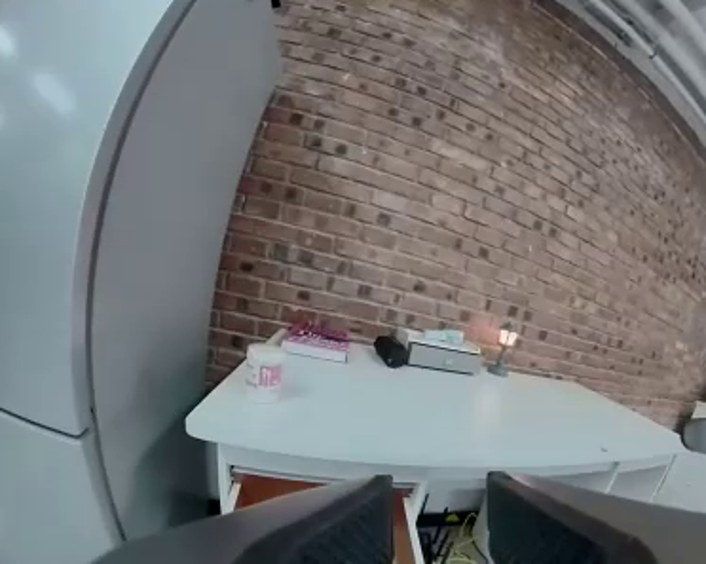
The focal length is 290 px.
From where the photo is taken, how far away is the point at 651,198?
3.210ft

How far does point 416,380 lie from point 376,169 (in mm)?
654

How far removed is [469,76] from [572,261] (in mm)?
825

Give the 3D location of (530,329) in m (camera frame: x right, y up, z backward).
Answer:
(0.677, -0.168, -0.953)

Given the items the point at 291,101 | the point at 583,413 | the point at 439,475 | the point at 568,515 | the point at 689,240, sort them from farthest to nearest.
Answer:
the point at 689,240 → the point at 291,101 → the point at 583,413 → the point at 439,475 → the point at 568,515

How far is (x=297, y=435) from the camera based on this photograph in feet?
1.11

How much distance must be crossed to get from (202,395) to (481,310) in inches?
37.56

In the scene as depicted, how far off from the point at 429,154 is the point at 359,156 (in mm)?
229

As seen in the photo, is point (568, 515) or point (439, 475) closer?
point (568, 515)

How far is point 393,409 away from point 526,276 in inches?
31.36

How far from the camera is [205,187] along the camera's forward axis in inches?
25.54

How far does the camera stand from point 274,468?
37.6 cm

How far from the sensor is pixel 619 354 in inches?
38.82

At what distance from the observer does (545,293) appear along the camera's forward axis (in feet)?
3.13

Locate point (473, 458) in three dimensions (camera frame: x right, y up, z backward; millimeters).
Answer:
(158, -246, -325)

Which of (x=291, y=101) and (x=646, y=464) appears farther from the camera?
(x=291, y=101)

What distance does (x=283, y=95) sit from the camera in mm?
896

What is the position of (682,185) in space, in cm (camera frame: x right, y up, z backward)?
(183.7, 71.6, -99.0)

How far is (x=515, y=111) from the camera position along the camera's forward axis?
3.055 feet

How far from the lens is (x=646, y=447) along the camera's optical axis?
35.9 cm

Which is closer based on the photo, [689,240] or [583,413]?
[583,413]

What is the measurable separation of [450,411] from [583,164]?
1190 millimetres

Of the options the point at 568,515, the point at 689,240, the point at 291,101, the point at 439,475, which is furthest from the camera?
the point at 689,240
